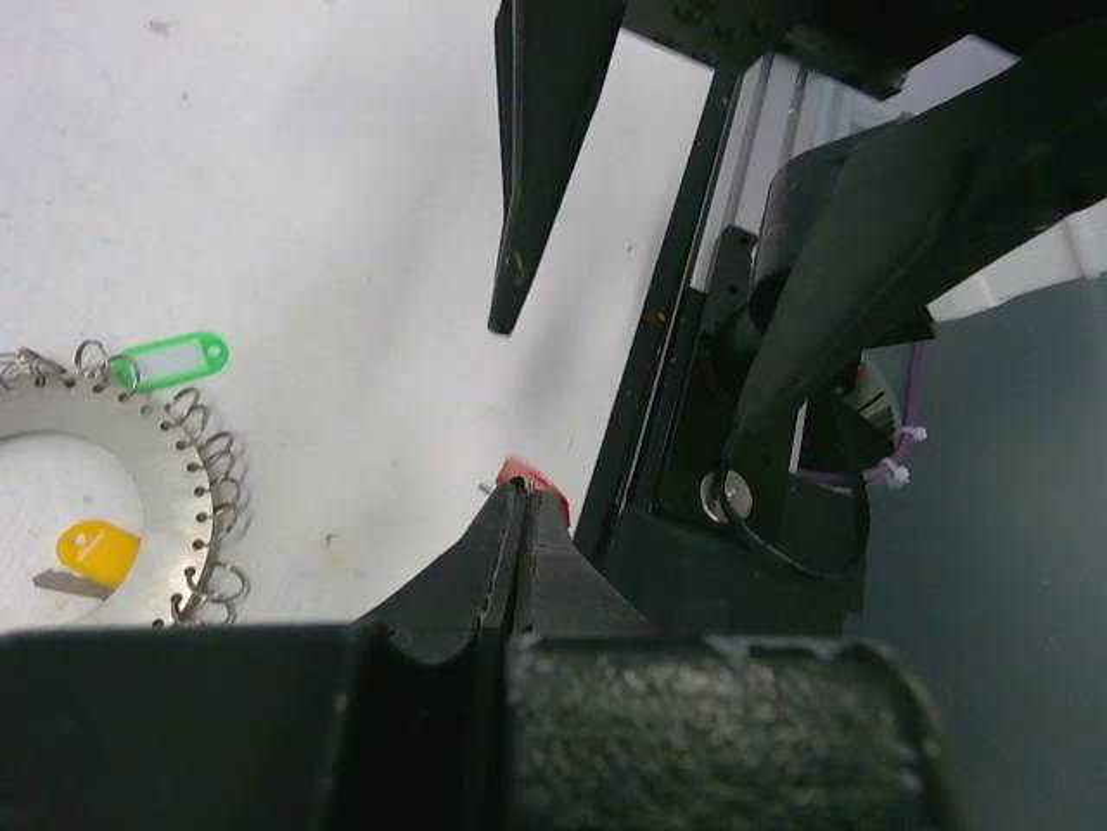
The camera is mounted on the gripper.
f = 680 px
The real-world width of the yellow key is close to 3 cm.
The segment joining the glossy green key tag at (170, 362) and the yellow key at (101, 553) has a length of 9 cm.
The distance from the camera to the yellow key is 28 cm.
